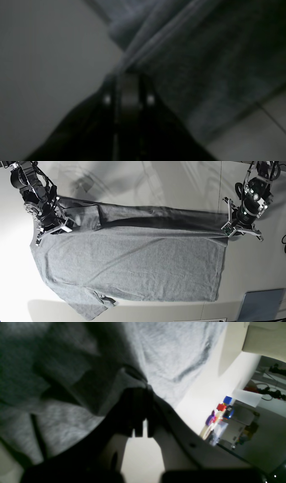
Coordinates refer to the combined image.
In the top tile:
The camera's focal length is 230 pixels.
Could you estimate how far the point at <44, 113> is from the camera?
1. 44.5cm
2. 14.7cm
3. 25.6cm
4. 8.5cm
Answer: 3
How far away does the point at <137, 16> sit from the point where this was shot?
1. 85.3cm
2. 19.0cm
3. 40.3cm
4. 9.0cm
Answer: 2
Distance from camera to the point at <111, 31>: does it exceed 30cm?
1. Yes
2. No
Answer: 2
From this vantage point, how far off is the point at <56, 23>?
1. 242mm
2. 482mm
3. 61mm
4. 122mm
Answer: 1
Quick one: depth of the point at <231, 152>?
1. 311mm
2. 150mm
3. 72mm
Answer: 2
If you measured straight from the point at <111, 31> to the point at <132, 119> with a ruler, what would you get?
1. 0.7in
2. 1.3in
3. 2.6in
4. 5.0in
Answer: 4
